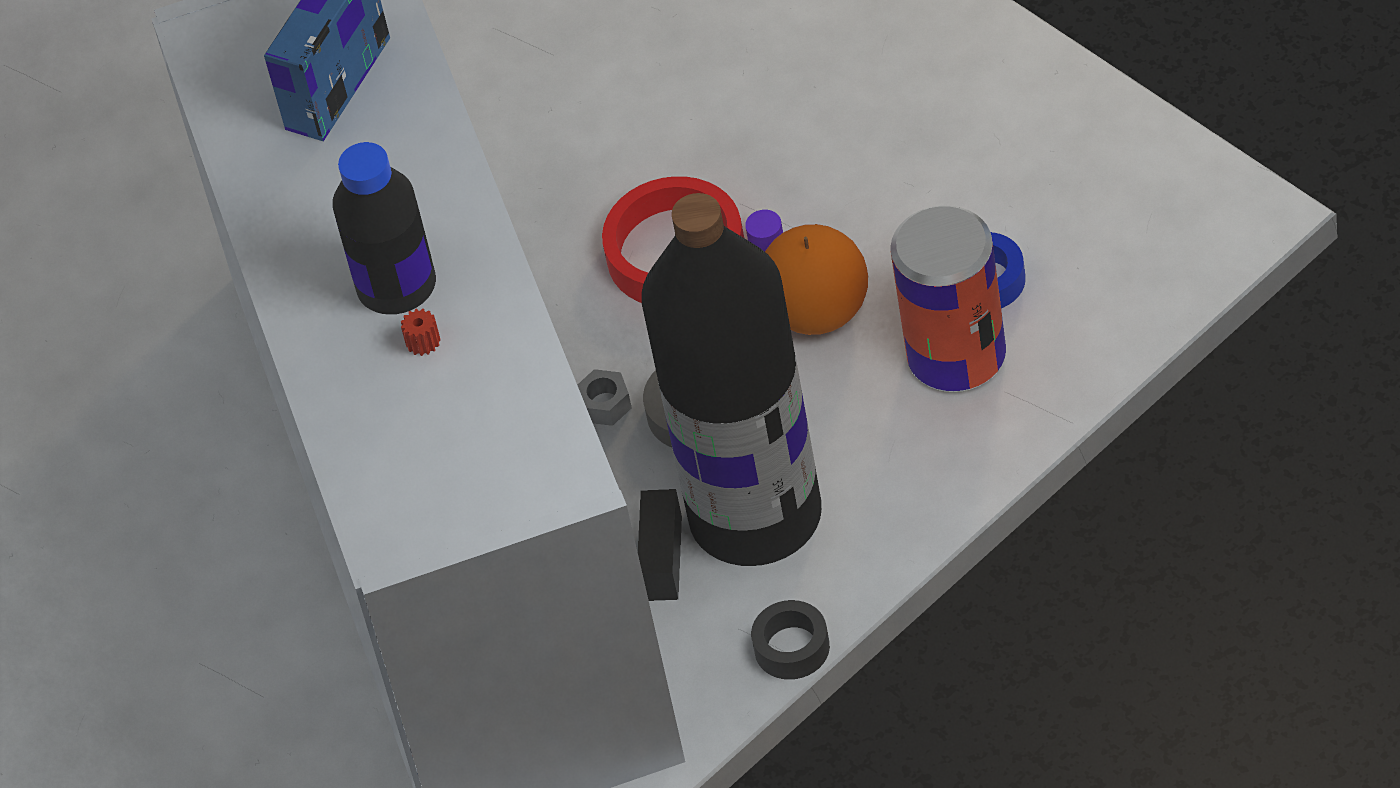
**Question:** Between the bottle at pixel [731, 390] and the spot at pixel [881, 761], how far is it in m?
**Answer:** Close to 1.03m.

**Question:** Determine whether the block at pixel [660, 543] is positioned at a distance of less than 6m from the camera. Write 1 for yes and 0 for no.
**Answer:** 1

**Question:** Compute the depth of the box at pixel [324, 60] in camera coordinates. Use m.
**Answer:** Estimated at 3.33m.

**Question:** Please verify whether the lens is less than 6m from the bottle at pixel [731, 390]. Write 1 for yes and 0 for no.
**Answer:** 1

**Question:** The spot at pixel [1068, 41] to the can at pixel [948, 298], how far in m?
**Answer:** Around 0.33m.

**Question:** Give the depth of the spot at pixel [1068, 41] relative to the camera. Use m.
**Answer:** I'd estimate 3.71m.

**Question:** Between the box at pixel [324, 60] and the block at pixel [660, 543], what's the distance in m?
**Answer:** I get 0.39m.

